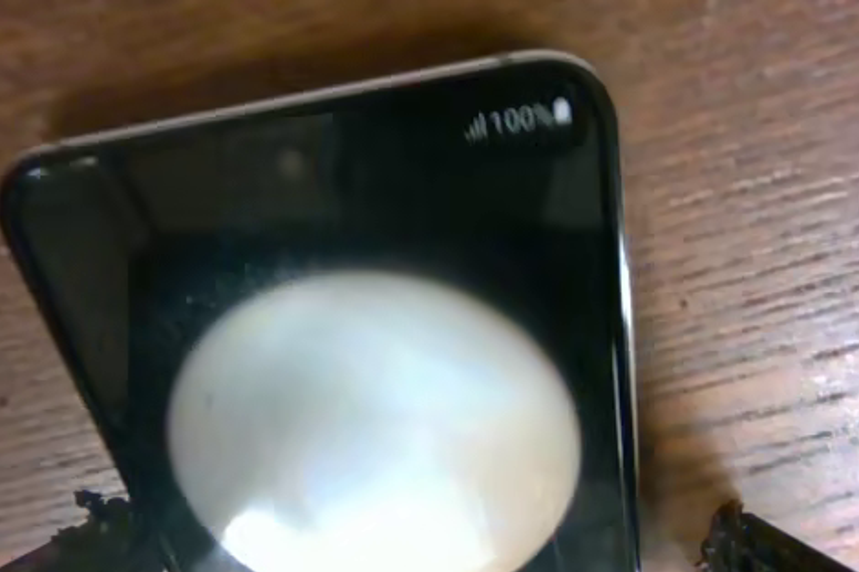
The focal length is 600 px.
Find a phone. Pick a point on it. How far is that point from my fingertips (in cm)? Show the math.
Where the fingertips would meet: at (444, 539), depth ~ 9.5 cm
Phone: at (432, 174), depth ~ 6.6 cm
Forward = object depth - fingertip depth = 6.6 - 9.5 = -2.9 cm
Right of the fingertips ~ -0.1 cm
Down from the fingertips ~ -5.1 cm
Distance = sqrt(forward**2 + right**2 + down**2) = sqrt((-2.9)**2 + (-0.1)**2 + (-5.1)**2) = 5.9 cm
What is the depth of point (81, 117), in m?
0.069
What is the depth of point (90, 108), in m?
0.068
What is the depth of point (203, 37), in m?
0.065
